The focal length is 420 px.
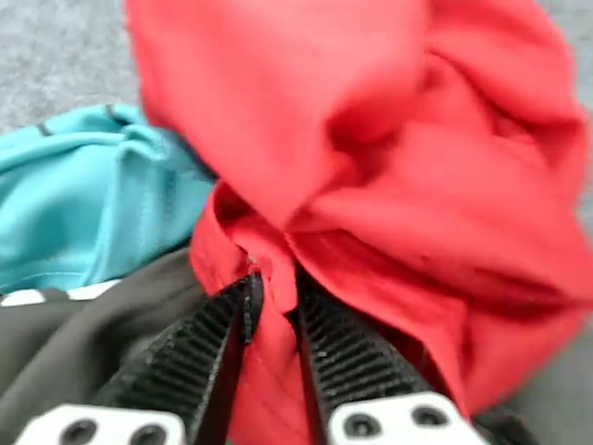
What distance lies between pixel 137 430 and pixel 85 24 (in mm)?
216

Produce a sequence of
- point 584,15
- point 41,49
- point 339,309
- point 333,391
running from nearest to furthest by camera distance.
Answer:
point 333,391
point 339,309
point 584,15
point 41,49

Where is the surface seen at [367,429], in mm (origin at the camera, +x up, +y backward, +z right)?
(-37, -74, 14)

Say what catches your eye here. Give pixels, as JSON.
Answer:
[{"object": "teal shirt", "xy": [84, 195]}, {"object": "dark shirt", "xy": [65, 352]}, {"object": "red shirt", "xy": [398, 167]}]

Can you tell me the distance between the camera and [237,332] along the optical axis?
0.110 meters

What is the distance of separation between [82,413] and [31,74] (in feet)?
0.653

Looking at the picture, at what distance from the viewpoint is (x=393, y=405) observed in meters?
0.076

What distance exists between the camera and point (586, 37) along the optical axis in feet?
0.578

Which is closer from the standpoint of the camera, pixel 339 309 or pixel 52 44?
pixel 339 309

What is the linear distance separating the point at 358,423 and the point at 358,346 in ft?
0.075

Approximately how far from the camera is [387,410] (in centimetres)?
7.5

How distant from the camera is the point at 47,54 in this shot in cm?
21.6

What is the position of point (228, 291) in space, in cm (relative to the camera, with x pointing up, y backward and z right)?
(-2.1, -11.8, -1.6)

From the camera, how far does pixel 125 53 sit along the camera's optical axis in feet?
0.706

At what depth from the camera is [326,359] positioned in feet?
0.303

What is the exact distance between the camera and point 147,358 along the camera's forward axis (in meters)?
0.091

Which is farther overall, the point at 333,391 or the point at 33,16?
the point at 33,16

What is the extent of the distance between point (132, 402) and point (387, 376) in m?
0.051
